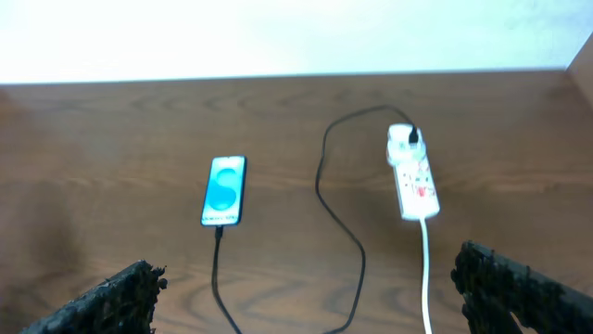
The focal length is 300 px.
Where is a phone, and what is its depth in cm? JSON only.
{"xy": [223, 199], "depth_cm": 58.5}
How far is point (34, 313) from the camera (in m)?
0.500
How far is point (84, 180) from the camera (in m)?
0.649
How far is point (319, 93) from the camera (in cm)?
74.8
